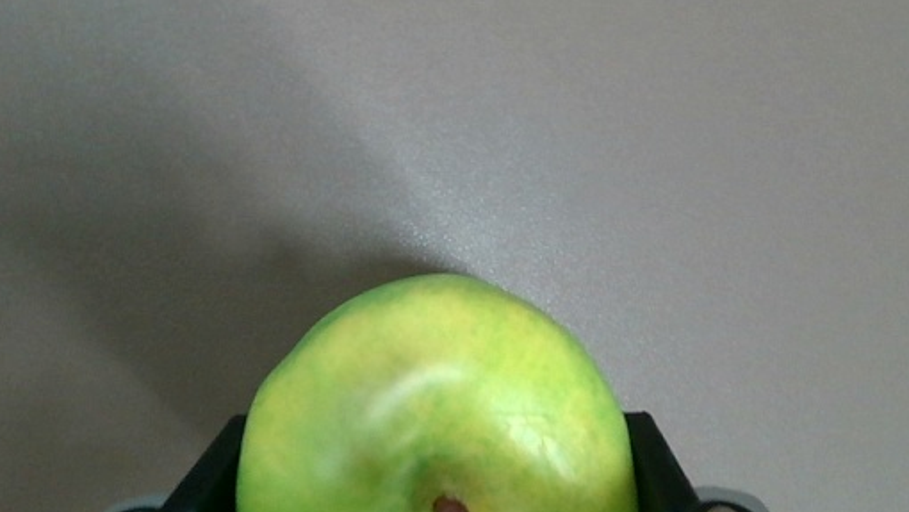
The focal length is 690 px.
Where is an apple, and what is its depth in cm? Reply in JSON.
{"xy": [435, 459], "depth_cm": 11.4}
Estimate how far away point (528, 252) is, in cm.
18.3
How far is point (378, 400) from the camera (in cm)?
11.4
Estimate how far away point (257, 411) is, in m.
0.122
